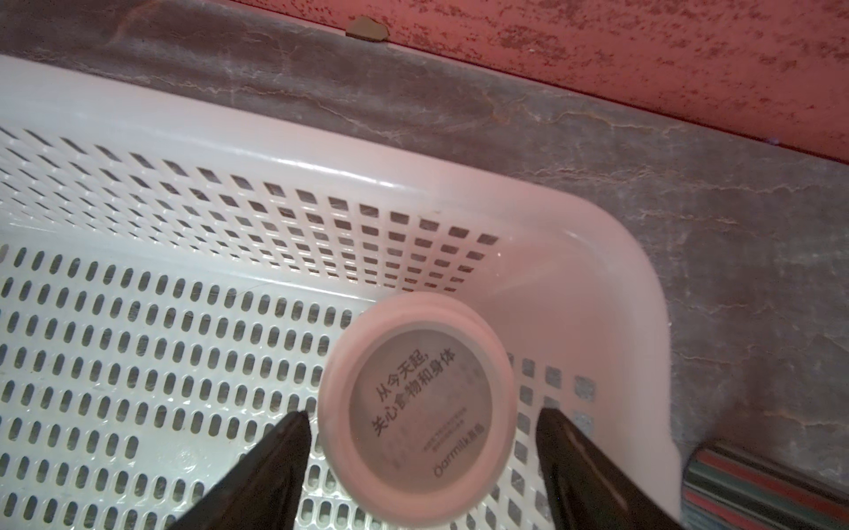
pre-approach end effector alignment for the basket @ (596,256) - 5 cm right and 5 cm up.
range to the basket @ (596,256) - 9 cm.
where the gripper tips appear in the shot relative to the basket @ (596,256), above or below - Below.
